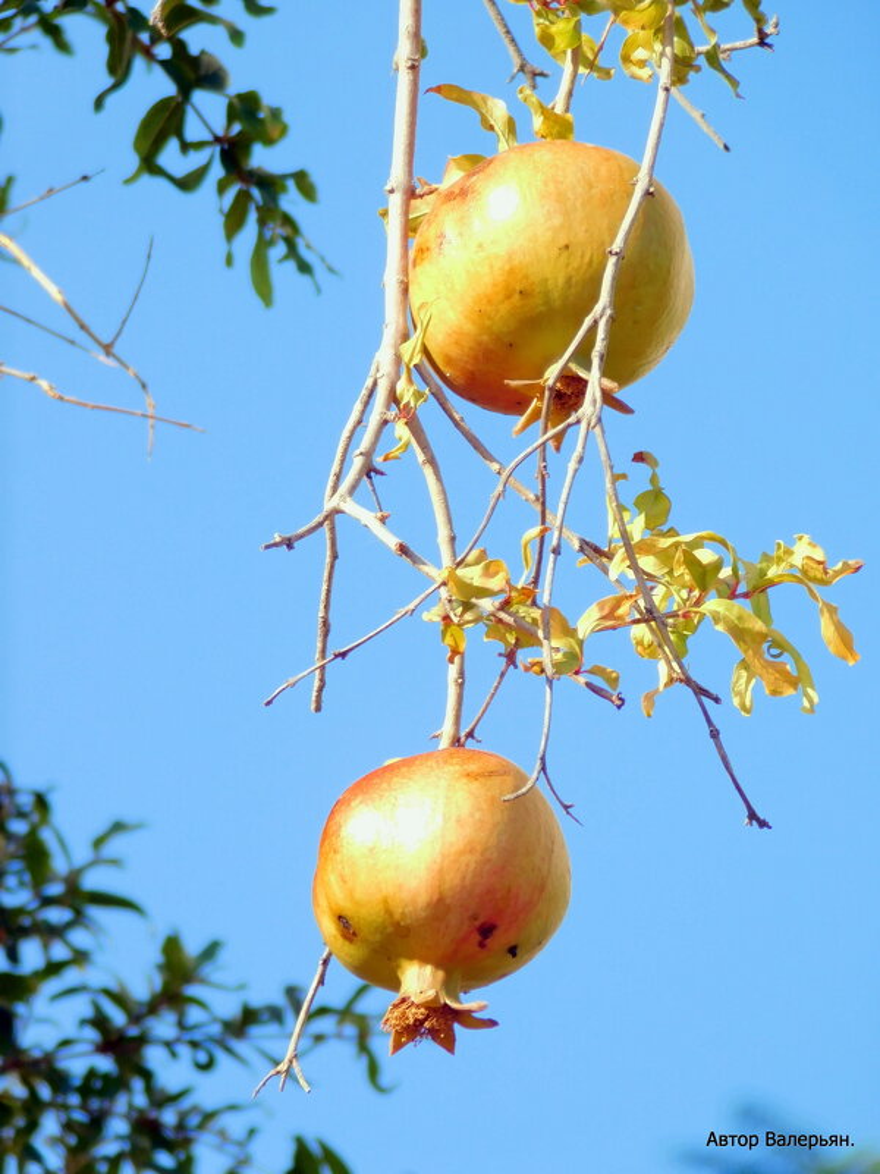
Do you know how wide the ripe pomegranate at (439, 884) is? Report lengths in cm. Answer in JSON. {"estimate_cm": 8}
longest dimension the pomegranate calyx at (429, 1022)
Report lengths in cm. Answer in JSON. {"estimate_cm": 4}
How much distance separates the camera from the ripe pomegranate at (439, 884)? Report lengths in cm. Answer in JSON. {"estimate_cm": 74}
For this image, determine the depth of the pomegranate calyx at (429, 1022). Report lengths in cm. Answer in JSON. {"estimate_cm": 77}
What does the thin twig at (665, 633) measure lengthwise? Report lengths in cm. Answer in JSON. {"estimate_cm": 13}
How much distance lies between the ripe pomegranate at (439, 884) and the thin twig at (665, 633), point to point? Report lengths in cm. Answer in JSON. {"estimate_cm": 10}
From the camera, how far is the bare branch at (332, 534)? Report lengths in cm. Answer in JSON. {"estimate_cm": 81}
